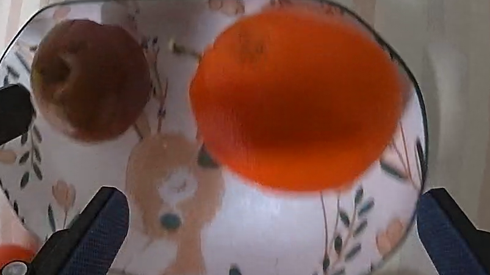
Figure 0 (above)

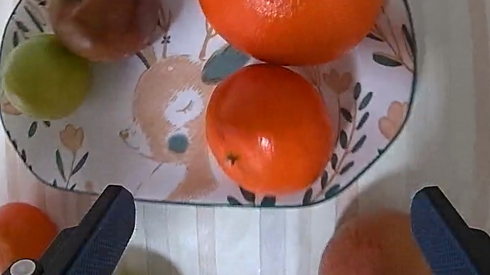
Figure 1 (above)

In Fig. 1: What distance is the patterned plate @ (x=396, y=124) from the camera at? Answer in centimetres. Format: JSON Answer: {"result_cm": 17.7}
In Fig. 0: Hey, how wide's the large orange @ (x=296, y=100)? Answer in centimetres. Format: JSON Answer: {"result_cm": 7.7}
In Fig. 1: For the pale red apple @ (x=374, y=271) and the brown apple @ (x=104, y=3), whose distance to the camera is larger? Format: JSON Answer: {"result": "brown apple"}
